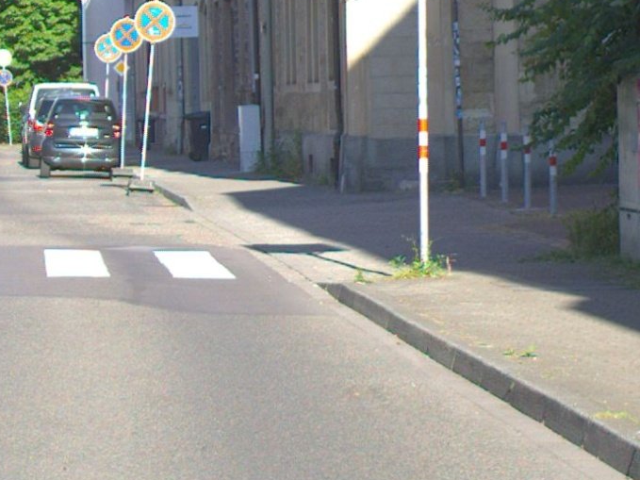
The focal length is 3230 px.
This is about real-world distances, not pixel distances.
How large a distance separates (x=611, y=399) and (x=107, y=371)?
148 inches

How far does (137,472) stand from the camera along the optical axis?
512 inches

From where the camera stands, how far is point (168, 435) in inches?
566

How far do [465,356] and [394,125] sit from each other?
25.4m

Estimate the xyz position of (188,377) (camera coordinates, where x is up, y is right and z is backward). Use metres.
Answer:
(-0.73, -0.71, -17.31)

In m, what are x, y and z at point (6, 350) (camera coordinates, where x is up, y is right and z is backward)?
(-0.65, -1.86, -19.08)

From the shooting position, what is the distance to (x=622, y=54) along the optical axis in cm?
2504

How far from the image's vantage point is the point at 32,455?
13445 mm

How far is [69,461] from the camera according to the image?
13.3 metres

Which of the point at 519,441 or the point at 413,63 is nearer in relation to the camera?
the point at 519,441

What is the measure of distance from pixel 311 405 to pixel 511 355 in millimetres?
1921

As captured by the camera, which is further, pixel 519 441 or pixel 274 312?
pixel 274 312

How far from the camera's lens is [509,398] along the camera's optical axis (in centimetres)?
1643

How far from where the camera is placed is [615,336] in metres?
18.6

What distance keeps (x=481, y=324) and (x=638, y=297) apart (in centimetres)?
238

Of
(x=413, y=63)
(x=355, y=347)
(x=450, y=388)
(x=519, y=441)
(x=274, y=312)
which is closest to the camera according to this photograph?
(x=519, y=441)

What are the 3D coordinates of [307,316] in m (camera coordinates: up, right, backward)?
(-0.51, -0.08, -21.93)

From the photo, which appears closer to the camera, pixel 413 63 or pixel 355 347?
pixel 355 347

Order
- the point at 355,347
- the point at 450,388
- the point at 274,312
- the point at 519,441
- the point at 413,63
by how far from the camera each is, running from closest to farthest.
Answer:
the point at 519,441 < the point at 450,388 < the point at 355,347 < the point at 274,312 < the point at 413,63

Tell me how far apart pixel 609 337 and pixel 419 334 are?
1898 mm

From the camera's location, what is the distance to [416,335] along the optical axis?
20347 mm

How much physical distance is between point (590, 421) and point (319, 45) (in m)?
38.7

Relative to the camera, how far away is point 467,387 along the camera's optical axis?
17032 mm
